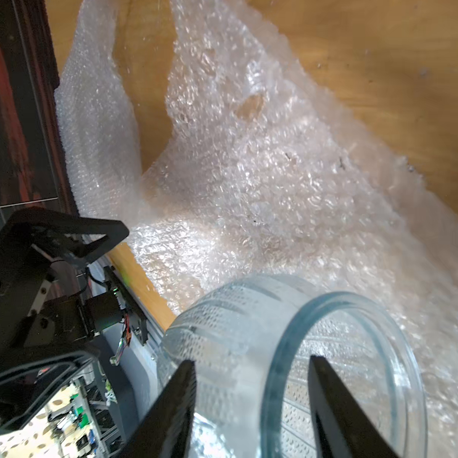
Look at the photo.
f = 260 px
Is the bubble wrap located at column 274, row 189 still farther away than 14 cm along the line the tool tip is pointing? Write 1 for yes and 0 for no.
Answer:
0
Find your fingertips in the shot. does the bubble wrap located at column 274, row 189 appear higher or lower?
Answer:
The bubble wrap located at column 274, row 189 is higher in the shot.
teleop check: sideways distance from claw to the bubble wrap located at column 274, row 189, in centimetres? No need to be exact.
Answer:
That's 2 cm right.
